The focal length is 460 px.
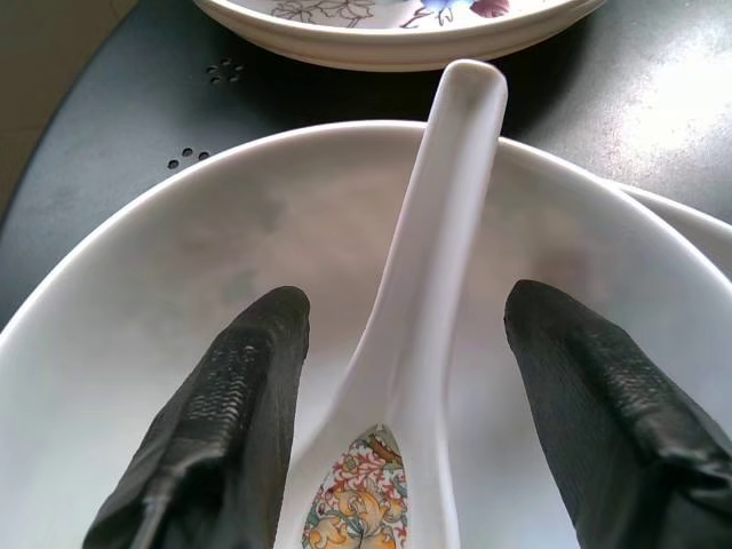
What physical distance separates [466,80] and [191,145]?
122 millimetres

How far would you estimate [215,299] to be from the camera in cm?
12.7

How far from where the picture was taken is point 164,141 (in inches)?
7.23

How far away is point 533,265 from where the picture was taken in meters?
0.117

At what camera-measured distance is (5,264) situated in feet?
0.538

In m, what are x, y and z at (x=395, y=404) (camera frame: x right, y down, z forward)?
(0.007, 0.033, 0.109)

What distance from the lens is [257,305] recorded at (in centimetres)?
9.0

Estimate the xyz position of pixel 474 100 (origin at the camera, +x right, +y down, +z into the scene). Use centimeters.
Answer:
(2.4, -3.7, 10.1)

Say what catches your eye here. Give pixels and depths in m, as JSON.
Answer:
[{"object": "white ceramic spoon", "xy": [442, 216], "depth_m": 0.102}]

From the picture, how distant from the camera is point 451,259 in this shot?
0.102 meters

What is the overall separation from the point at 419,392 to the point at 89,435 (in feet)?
0.261

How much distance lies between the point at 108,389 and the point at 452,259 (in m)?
0.090

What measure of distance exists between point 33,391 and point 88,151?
116 millimetres

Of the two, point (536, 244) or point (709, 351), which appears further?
point (536, 244)

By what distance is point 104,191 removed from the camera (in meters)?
0.173

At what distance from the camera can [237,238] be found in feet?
0.404

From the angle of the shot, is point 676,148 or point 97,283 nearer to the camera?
point 97,283

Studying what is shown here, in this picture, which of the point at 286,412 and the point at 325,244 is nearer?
the point at 286,412
